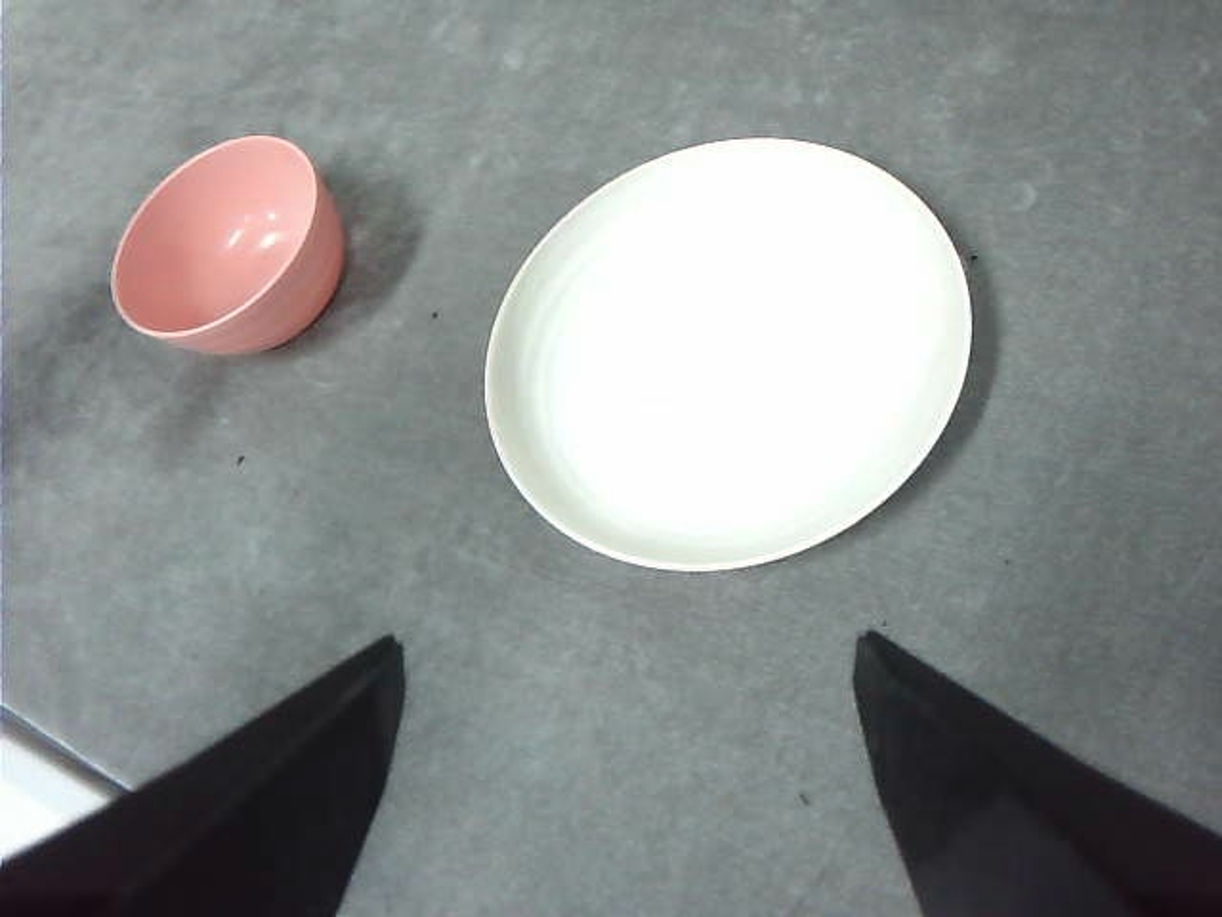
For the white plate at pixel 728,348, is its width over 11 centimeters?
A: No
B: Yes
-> B: Yes
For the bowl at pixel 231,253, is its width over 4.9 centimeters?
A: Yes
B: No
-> A: Yes
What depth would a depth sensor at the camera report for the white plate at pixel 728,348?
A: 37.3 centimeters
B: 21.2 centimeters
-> A: 37.3 centimeters
